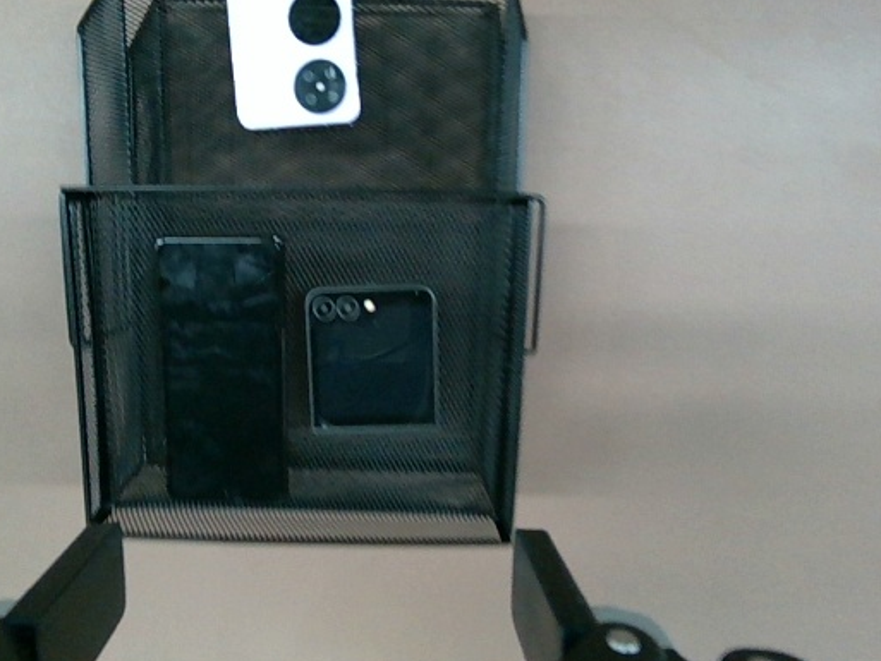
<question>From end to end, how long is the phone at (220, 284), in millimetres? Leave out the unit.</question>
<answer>155</answer>
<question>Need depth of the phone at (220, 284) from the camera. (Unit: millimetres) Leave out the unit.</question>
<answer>368</answer>
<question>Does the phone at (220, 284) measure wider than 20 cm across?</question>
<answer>no</answer>
